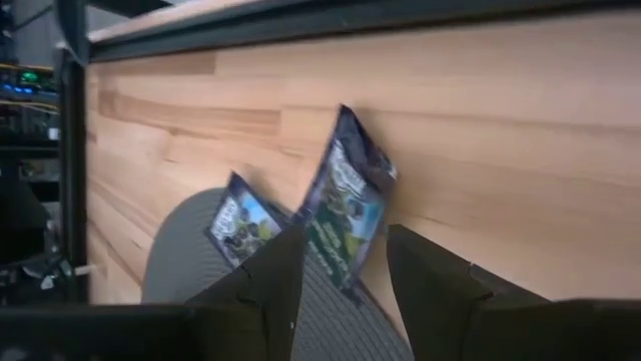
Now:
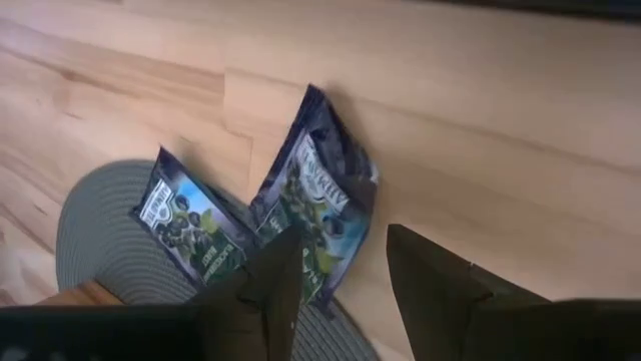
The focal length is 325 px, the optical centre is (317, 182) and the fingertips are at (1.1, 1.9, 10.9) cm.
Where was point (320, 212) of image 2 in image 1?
[345, 198]
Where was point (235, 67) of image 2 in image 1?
[289, 104]
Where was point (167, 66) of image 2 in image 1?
[241, 112]
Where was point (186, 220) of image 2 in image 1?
[246, 230]
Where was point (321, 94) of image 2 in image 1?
[349, 110]
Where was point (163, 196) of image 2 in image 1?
[230, 210]
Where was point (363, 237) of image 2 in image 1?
[381, 218]
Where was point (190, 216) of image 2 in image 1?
[250, 226]
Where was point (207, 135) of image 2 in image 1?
[268, 160]
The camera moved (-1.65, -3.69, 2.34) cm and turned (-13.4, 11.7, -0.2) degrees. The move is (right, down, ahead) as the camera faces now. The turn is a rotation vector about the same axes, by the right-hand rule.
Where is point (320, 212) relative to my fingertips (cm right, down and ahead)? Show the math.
Match in image 1: (345, 198)
Lens distortion: small
With the camera's turn undone = (345, 198) rotated by (13.4, -11.7, 0.2) degrees = (278, 121)
Disparity in y = 121 - 212 = -91 px
Pixels from centre = 121 - 182 = -61 px
Depth = (focal length · move down - pixels from centre · move ahead) / disparity = (325 · (-3.69) - (-61) · 2.34) / (-91) = (-1199.25 - (-142.74)) / (-91) = -1056.51 / (-91) = 11.6 cm
Right of the camera = (x - centre x) · depth / focal length = (320 - 317) · 11.6 / 325 = 0.1 cm
Down from the camera = (y - centre y) · depth / focal length = (212 - 182) · 11.6 / 325 = 1.1 cm
Offset = (right, down, depth) - fingertips = (0.1, 1.1, 11.6) - (1.1, 1.9, 10.9) = (-1.0, -0.8, 0.7) cm
If I closed now, would that point be between the fingertips? maybe
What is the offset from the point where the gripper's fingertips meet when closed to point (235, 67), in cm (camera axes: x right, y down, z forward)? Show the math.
Match in image 1: (289, 104)
Lens distortion: small
With the camera's turn undone = (289, 104) rotated by (13.4, -11.7, 0.2) degrees = (214, 11)
Disparity in y = 11 - 67 = -56 px
Pixels from centre = 11 - 182 = -171 px
Depth = (focal length · move down - pixels from centre · move ahead) / disparity = (325 · (-3.69) - (-171) · 2.34) / (-56) = (-1199.25 - (-400.14)) / (-56) = -799.11 / (-56) = 14.3 cm
Right of the camera = (x - centre x) · depth / focal length = (235 - 317) · 14.3 / 325 = -3.6 cm
Down from the camera = (y - centre y) · depth / focal length = (67 - 182) · 14.3 / 325 = -5.1 cm
Offset = (right, down, depth) - fingertips = (-3.6, -5.1, 14.3) - (1.1, 1.9, 10.9) = (-4.7, -7.0, 3.4) cm
If I closed now, would that point be between the fingertips? no
